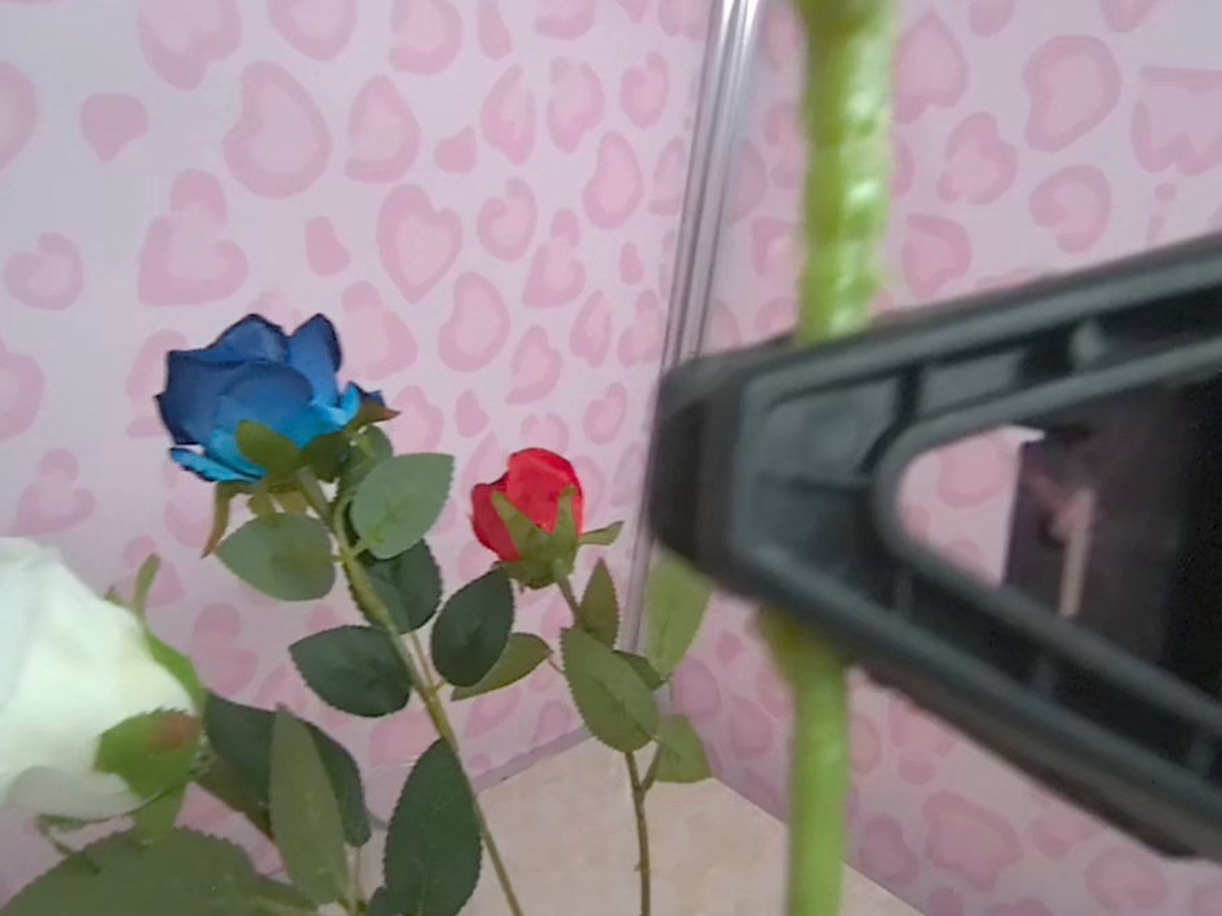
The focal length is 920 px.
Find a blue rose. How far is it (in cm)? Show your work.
Location: (265, 379)
Edges: (175, 440), (337, 341)
Apparent span = √((337 − 175)² + (440 − 341)²) = 190 px
Actual span ≈ 6.1 cm
Distance = focal length × actual span ÷ apparent span = 920 × 6.1 ÷ 190 = 29.5 cm
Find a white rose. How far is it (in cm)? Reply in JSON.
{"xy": [28, 665], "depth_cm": 17.2}
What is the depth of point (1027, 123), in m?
0.688
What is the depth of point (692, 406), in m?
0.073
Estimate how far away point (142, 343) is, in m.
0.553
